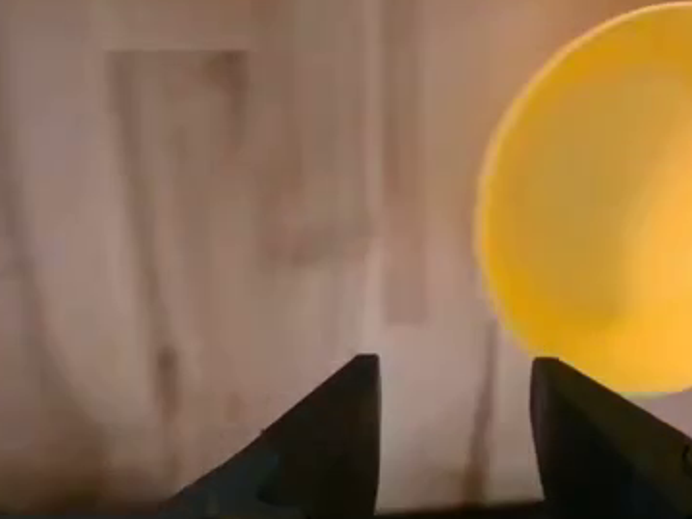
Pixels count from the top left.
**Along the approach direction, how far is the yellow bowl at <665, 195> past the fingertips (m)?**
About 0.148 m.

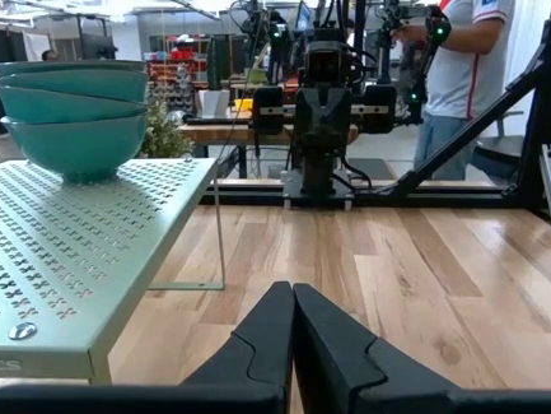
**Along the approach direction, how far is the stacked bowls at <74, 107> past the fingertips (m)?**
About 0.237 m.

